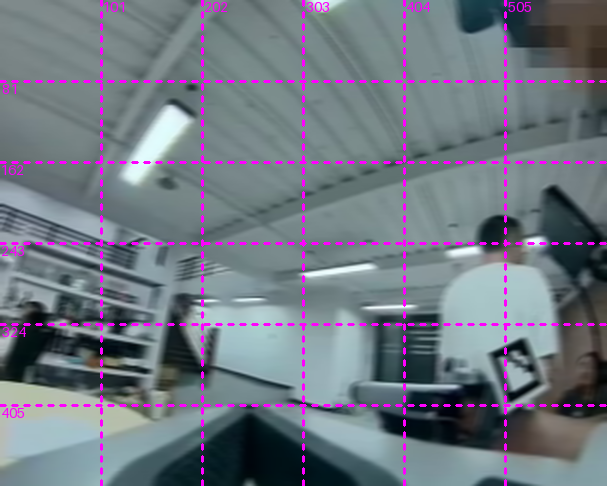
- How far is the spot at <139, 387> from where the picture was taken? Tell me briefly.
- It's roughly 2.58 m from the lens.
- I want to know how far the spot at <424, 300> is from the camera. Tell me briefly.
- That's 5.16 m.
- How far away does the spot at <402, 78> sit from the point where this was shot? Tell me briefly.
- The depth is 1.57 m.
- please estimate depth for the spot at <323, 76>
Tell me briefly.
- The camera is 1.60 m from the spot at <323, 76>.
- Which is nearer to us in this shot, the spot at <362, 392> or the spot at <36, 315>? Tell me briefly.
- The spot at <362, 392>, I think.
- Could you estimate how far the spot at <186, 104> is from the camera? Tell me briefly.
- Approximately 1.76 m.
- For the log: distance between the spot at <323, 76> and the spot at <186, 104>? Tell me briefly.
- My estimate is 1.03 m.
